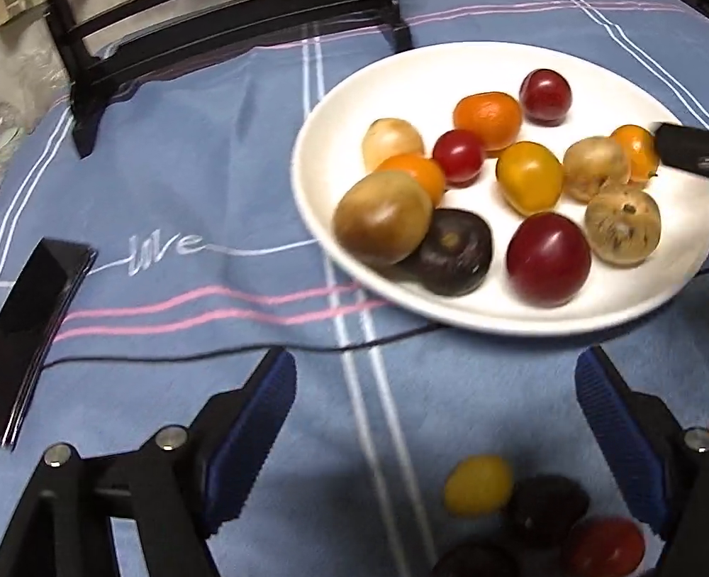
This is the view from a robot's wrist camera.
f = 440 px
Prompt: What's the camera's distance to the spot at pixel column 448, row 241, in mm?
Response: 195 mm

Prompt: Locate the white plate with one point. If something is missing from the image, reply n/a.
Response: column 661, row 272

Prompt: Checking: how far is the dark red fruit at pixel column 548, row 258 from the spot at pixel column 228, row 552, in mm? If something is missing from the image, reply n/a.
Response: 191 mm

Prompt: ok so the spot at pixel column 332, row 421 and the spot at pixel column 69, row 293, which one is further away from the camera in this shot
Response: the spot at pixel column 69, row 293

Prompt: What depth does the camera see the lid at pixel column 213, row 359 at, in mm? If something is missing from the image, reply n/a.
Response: n/a

